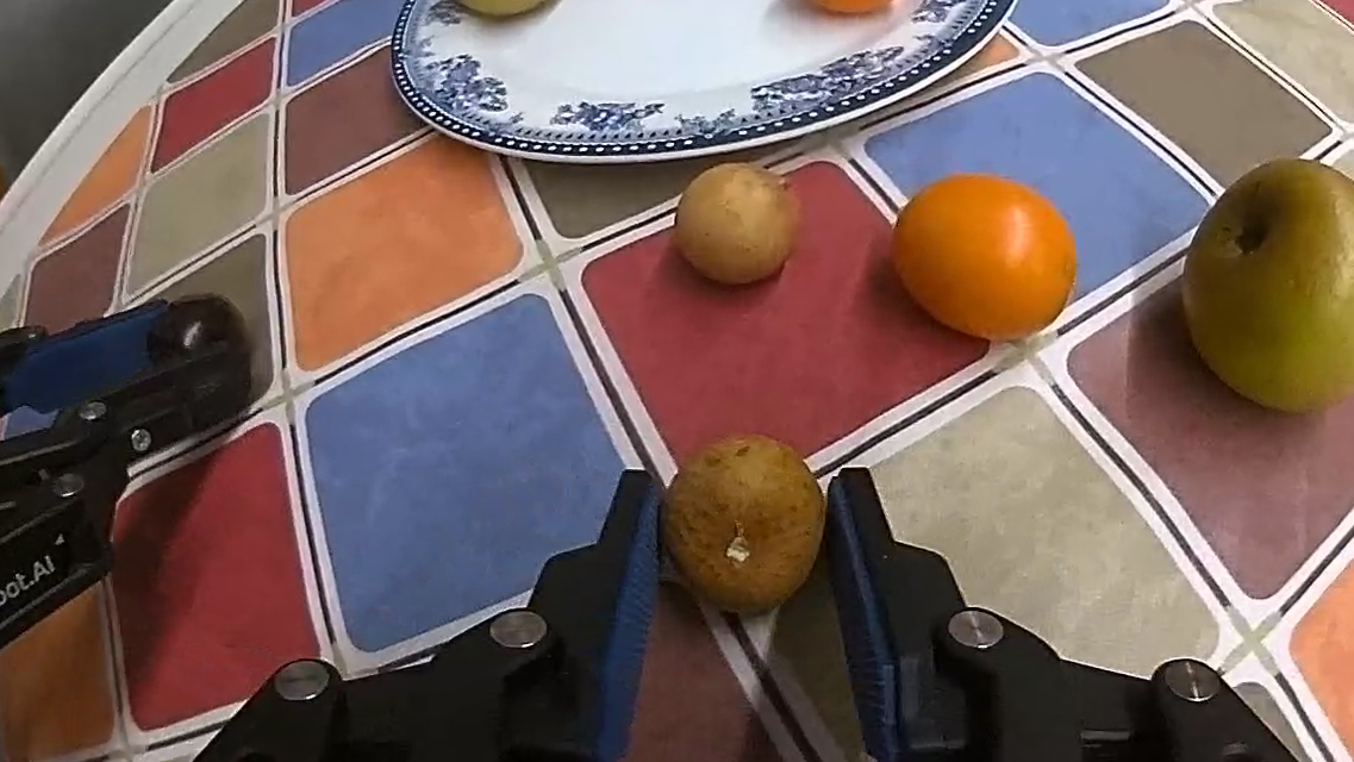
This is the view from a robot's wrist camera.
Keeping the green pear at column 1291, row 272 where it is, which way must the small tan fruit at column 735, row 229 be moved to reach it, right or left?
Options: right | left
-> right
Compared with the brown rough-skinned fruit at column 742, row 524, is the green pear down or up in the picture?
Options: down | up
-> up
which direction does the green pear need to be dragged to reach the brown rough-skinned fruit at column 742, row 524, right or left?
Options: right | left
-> left
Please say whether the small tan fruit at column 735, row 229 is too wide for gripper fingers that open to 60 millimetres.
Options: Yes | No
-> No
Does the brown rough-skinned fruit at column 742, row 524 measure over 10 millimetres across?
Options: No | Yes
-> Yes
